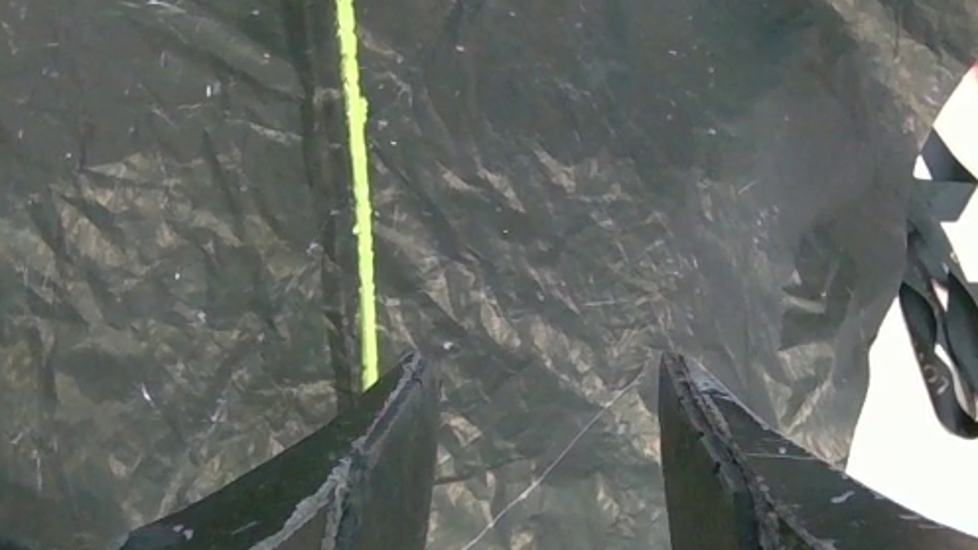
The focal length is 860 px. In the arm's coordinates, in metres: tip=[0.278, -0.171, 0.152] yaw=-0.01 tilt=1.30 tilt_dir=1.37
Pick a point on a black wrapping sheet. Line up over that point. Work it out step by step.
Black wrapping sheet: pixel (24, 243)
Going straight down, the gripper lands at: (282, 467)
Offset right in the picture ≈ -0.080 m
Offset up in the picture ≈ 0.052 m
Picture right, in the arm's axes = (cos(yaw), sin(yaw)) = (cos(-0.01), sin(-0.01)) = (1.000, -0.010)
Picture up, in the arm's axes = (-sin(yaw), cos(yaw)) = (0.010, 1.000)
Move = offset right · picture right + offset up · picture up = -0.080 · (1.000, -0.010) + 0.052 · (0.010, 1.000) = (-0.079, 0.053) m
New position = tip + move = (0.278, -0.171) + (-0.079, 0.053) = (0.199, -0.118) m
Distance to move = √((-0.079)² + 0.053²) = 0.095 m
Lined up before moving (within 0.02 m)? 0.095 ≥ 0.02, so no
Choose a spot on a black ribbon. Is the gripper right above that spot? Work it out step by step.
Black ribbon: pixel (947, 304)
Going straight down, the gripper lands at: (282, 467)
Offset right in the picture ≈ 0.372 m
Offset up in the picture ≈ 0.121 m
Picture right, in the arm's axes = (cos(yaw), sin(yaw)) = (cos(-0.01), sin(-0.01)) = (1.000, -0.010)
Picture up, in the arm's axes = (-sin(yaw), cos(yaw)) = (0.010, 1.000)
Move = offset right · picture right + offset up · picture up = 0.372 · (1.000, -0.010) + 0.121 · (0.010, 1.000) = (0.373, 0.117) m
New position = tip + move = (0.278, -0.171) + (0.373, 0.117) = (0.651, -0.054) m
Distance to move = √(0.373² + 0.117²) = 0.391 m
Lined up (within 0.02 m)? 0.391 ≥ 0.02, so no
